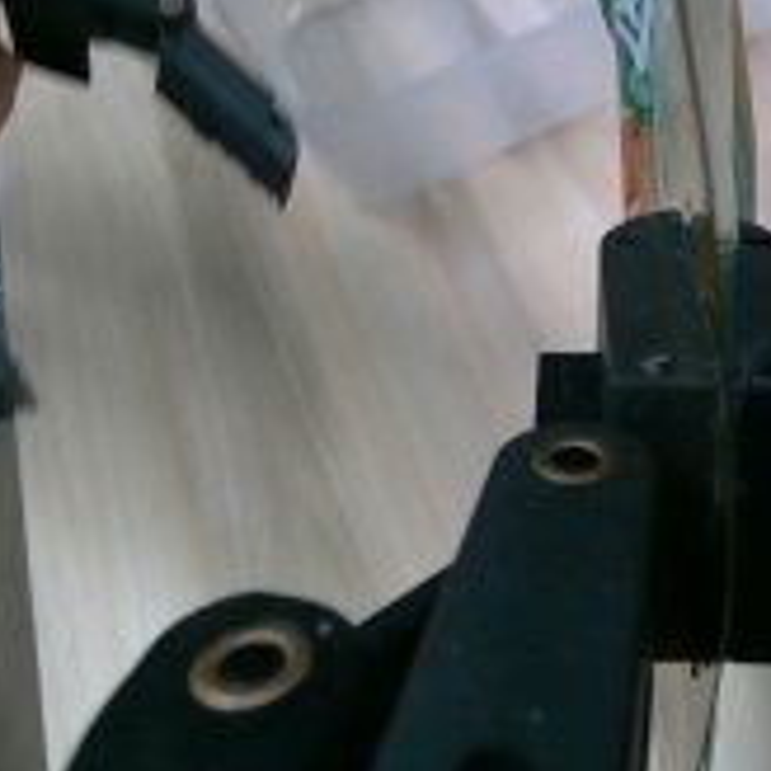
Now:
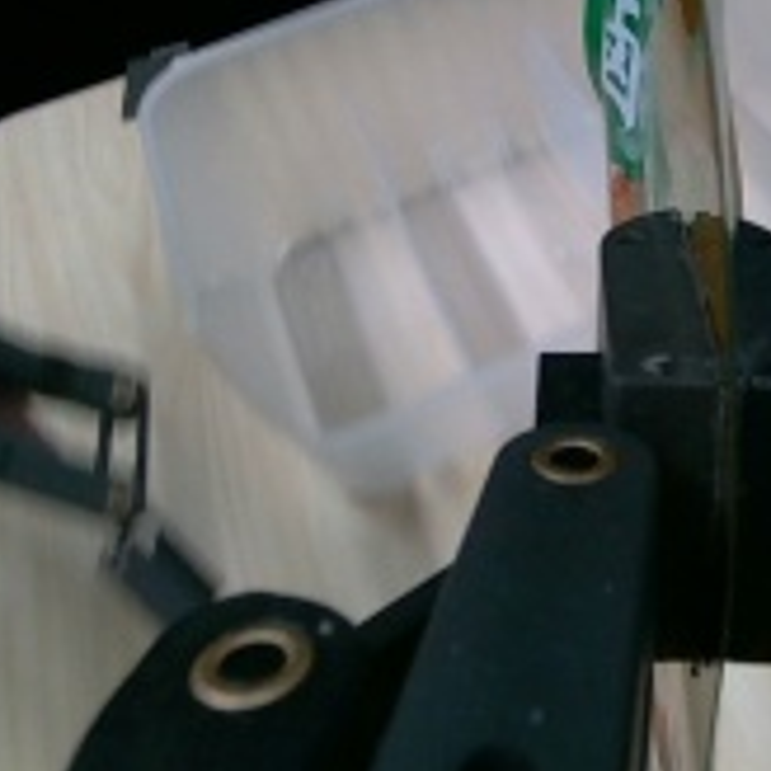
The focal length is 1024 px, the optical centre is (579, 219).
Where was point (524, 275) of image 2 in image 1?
[519, 18]
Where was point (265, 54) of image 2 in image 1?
out of view
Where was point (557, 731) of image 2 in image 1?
on the gripper
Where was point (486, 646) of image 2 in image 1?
on the gripper
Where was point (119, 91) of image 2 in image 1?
out of view
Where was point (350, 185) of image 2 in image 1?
out of view
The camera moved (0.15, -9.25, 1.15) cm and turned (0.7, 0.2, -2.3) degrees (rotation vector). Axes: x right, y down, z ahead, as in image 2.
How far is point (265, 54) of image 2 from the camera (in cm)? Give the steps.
In image 1: out of view, so can't triangulate
Depth ≈ 35.7 cm
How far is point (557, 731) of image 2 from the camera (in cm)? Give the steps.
In image 1: it moves with the camera, so can't triangulate
Depth ≈ 4.9 cm
